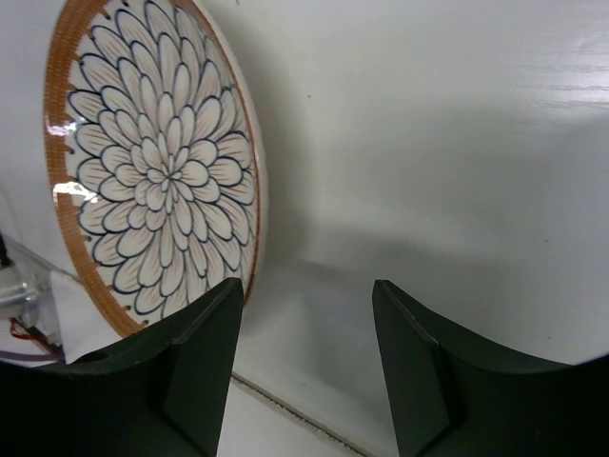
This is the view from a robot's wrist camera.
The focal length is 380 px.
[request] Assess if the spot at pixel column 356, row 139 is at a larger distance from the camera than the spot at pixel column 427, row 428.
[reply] yes
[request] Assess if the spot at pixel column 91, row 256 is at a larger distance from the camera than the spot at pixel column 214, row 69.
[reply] yes
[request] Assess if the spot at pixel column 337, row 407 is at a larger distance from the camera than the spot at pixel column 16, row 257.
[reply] no
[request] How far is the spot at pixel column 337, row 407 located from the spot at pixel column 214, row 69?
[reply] 0.169 m
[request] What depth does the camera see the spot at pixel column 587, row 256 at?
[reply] 0.111 m
